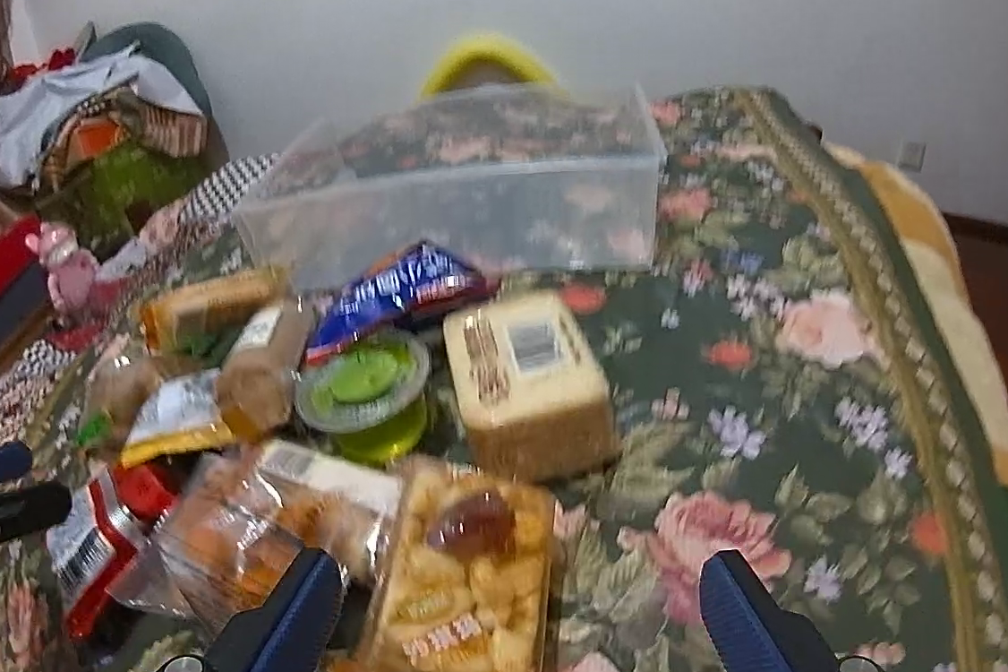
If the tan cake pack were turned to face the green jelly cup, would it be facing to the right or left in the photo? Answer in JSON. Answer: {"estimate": "left"}
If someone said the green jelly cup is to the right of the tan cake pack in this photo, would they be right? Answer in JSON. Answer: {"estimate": "no"}
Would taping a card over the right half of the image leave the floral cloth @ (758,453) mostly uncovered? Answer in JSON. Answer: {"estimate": "no"}
